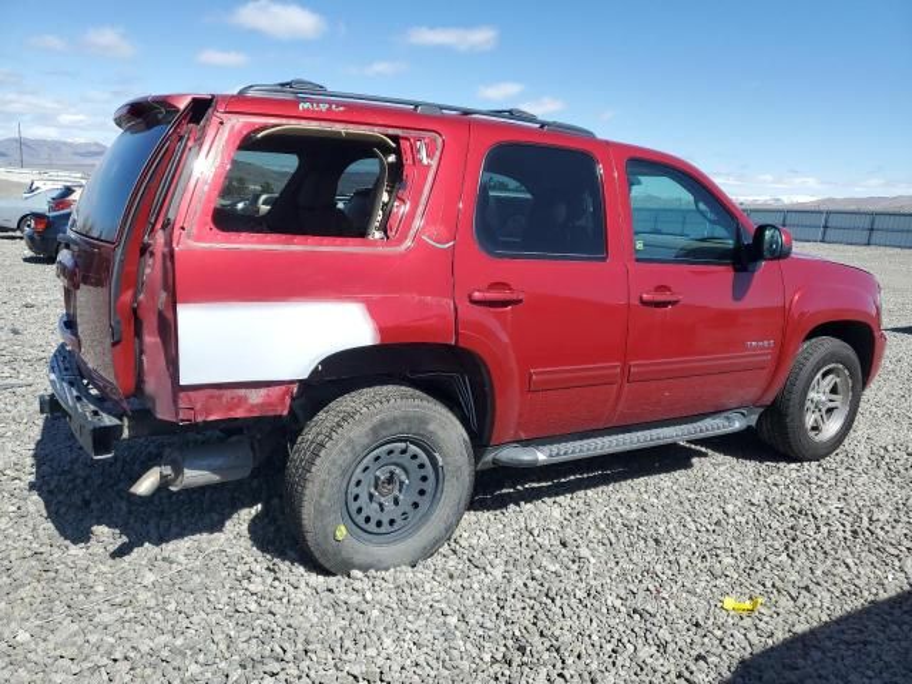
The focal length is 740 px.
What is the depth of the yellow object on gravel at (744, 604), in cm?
324.9
